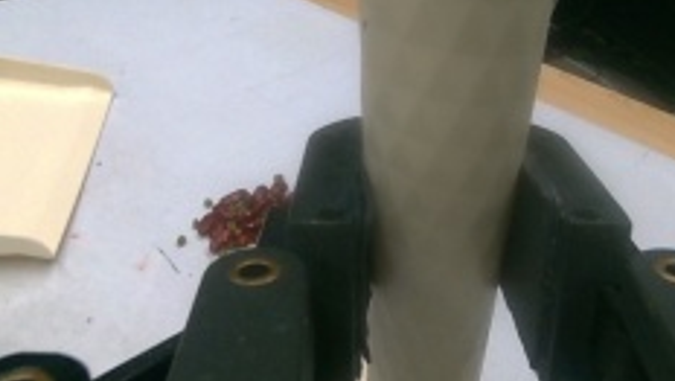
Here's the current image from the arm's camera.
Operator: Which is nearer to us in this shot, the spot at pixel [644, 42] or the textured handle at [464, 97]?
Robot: the textured handle at [464, 97]
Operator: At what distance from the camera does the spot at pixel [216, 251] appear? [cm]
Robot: 32.9 centimeters
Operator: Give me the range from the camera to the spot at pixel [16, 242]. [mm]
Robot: 304 millimeters
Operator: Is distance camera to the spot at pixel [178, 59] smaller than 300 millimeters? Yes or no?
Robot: no
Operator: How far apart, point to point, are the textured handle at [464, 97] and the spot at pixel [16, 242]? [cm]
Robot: 28.6 centimeters
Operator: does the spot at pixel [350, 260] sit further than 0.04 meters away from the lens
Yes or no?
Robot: yes
